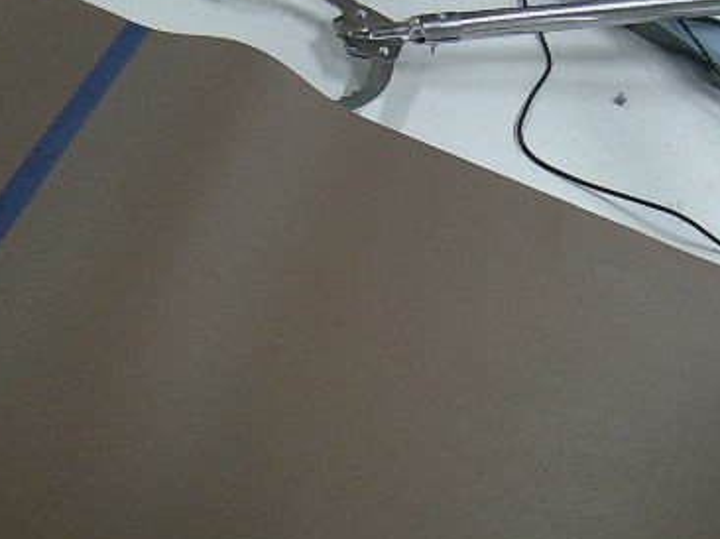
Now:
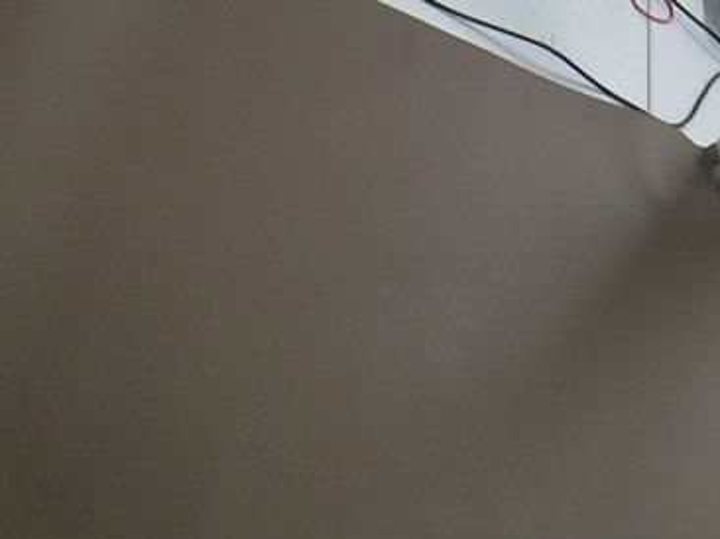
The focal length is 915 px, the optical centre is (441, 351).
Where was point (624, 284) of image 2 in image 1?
out of view
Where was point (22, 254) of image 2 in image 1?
[182, 468]
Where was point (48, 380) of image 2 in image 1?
out of view
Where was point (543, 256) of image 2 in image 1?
[710, 450]
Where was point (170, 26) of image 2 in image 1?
[325, 221]
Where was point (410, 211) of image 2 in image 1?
[568, 404]
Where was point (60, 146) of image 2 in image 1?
[220, 350]
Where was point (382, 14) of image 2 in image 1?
[529, 198]
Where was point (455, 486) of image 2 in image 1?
out of view
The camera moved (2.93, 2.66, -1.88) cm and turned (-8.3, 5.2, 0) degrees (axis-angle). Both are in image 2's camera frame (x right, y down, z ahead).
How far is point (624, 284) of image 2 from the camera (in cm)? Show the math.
Match in image 1: out of view, so can't triangulate
Depth ≈ 40.6 cm
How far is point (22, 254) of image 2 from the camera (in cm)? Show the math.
Match in image 1: (182, 468)
Lens distortion: small
Without the rotation = (182, 468) rotated by (8.3, -5.2, 0) degrees = (92, 336)
Shift in y = 336 - 254 = 82 px
Pixels from centre = 336 - 351 = -15 px
Depth = (focal length · move down - pixels from centre · move ahead) / shift = (915 · 2.66 - (-15) · (-1.88)) / 82 = (2433.9 - 28.2) / 82 = 2405.7 / 82 = 29.3 cm
